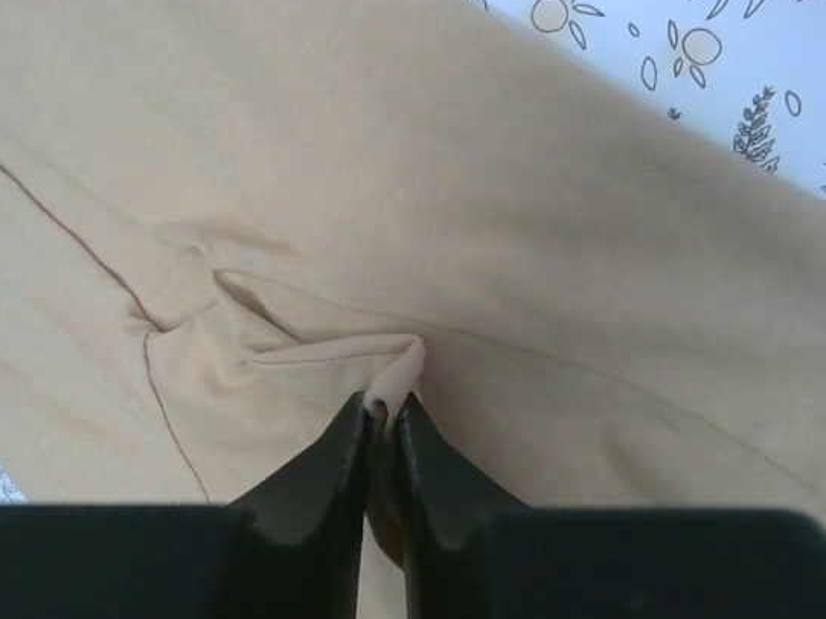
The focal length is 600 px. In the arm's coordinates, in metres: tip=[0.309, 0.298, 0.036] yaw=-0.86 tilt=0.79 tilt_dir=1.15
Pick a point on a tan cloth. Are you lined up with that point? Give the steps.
Tan cloth: at (201, 183)
Where the gripper would land if it went straight down: (382, 405)
Offset right in the picture ≈ -0.068 m
Offset up in the picture ≈ 0.057 m
Picture right, in the arm's axes = (cos(yaw), sin(yaw)) = (cos(-0.86), sin(-0.86)) = (0.652, -0.758)
Picture up, in the arm's axes = (-sin(yaw), cos(yaw)) = (0.758, 0.652)
Move = offset right * picture right + offset up * picture up = -0.068 * (0.652, -0.758) + 0.057 * (0.758, 0.652) = (-0.001, 0.089) m
Target = tip + move = (0.309, 0.298) + (-0.001, 0.089) = (0.308, 0.387) m
Distance to move = sqrt((-0.001)^2 + 0.089^2) = 0.089 m
Lined up (within 0.02 m)? 0.089 >= 0.02, so no
